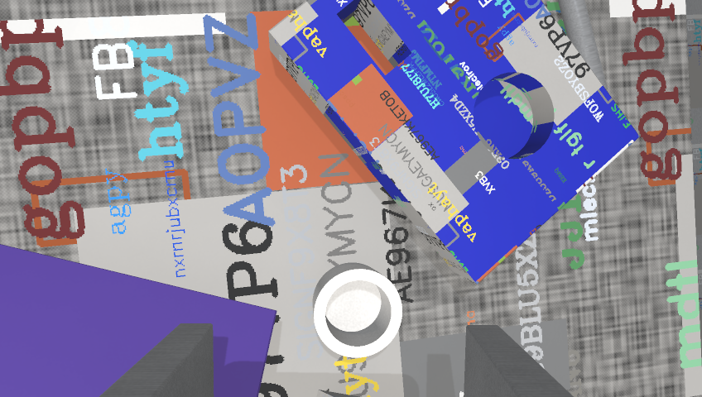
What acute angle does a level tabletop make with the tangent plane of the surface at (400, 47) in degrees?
~90°.

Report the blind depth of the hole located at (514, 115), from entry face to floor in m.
~0.014 m.

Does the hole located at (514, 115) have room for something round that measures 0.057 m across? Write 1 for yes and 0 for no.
0

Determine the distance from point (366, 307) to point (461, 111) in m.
~0.077 m.

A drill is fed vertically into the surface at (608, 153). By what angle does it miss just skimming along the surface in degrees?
~90°.

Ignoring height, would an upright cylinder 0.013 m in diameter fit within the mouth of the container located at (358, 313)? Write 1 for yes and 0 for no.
1

